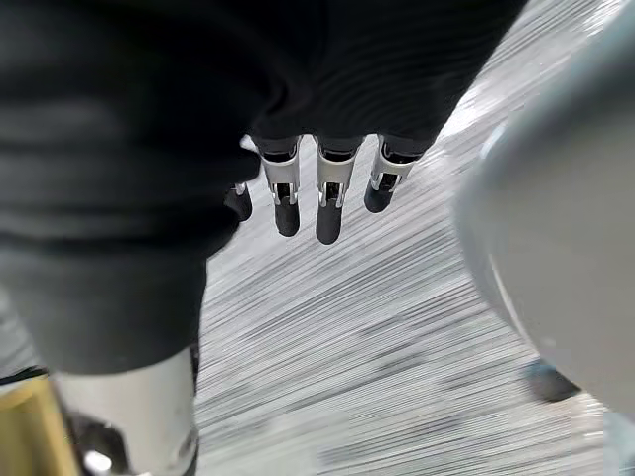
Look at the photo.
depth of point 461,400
Approx. 509 mm.

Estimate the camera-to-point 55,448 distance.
Approx. 875 mm.

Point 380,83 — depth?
Approx. 58 mm.

